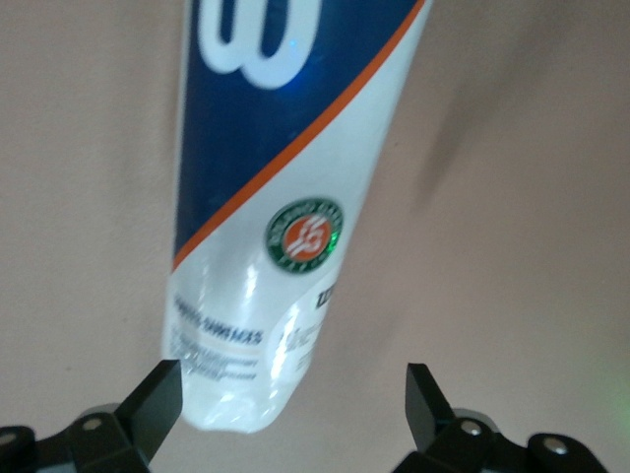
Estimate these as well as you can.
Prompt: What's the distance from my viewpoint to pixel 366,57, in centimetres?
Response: About 9.8 centimetres

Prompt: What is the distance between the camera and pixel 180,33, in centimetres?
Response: About 15.4 centimetres

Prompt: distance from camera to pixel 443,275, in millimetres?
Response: About 233 millimetres

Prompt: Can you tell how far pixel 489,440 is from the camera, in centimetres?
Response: About 9.9 centimetres

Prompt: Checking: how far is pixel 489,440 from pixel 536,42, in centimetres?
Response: About 16.5 centimetres

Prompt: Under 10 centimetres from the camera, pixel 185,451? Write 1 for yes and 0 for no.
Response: 0

